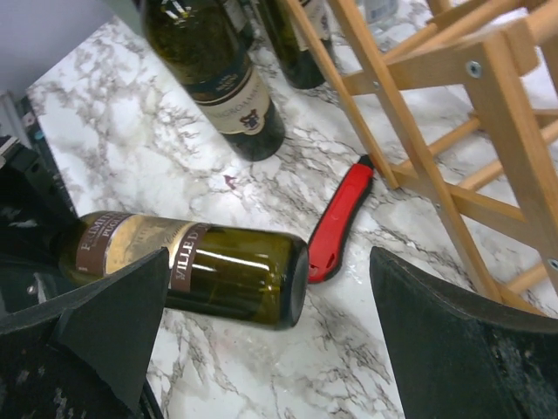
**Question:** Within 3 cm, is the end effector aimed at the wine bottle near column 241, row 274?
**Answer:** No.

**Question:** Compute the depth of the light wooden wine rack near column 448, row 52 in camera coordinates. Measure in centimetres. No need to be exact.
**Answer:** 15

**Question:** How far past the fingertips, in the pointing direction, is the brown PRIMITIVO label near column 119, row 239 (centimetres)? No need to be exact.
**Answer:** 7

**Question:** Along the approach vector, what's the offset from the TCP to the wine bottle near column 241, row 274 (centimetres)? No need to be exact.
**Answer:** 3

